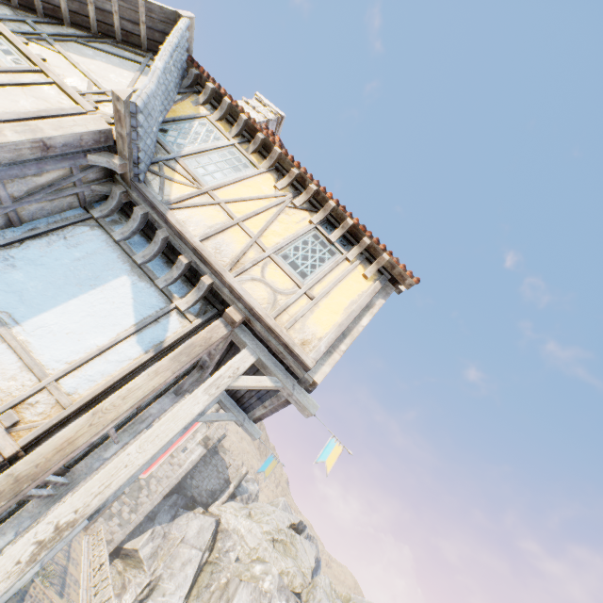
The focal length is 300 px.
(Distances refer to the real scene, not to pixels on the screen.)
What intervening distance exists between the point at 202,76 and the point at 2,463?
7368mm

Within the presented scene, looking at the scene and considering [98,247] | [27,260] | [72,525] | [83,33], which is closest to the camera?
[72,525]

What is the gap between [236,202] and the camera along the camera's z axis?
5.50 metres

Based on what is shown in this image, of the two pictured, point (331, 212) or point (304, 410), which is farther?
point (331, 212)

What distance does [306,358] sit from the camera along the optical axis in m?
4.46

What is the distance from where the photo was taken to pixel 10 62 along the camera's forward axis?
4320 mm

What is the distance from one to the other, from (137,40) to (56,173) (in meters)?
4.07

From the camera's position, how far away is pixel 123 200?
483 cm

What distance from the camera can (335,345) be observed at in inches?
196

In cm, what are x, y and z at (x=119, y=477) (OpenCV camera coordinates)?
(-197, 190, 325)

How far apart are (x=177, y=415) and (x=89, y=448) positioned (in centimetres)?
286

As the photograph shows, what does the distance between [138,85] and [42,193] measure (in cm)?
291

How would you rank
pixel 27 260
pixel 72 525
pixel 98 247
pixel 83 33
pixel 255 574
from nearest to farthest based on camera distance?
1. pixel 72 525
2. pixel 27 260
3. pixel 98 247
4. pixel 83 33
5. pixel 255 574

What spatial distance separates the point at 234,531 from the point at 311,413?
39094mm

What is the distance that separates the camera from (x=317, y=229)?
611 cm

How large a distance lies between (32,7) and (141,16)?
6.08ft

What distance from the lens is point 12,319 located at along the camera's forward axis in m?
3.69

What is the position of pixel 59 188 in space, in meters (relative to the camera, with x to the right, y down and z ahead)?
(-3.48, -1.62, 4.34)

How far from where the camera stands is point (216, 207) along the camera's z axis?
5223 mm

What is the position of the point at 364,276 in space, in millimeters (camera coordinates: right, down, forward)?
(1245, -496, 5992)

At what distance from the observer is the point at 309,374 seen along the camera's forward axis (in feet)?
14.8

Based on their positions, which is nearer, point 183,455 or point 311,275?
point 311,275

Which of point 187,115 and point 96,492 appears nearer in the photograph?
point 96,492
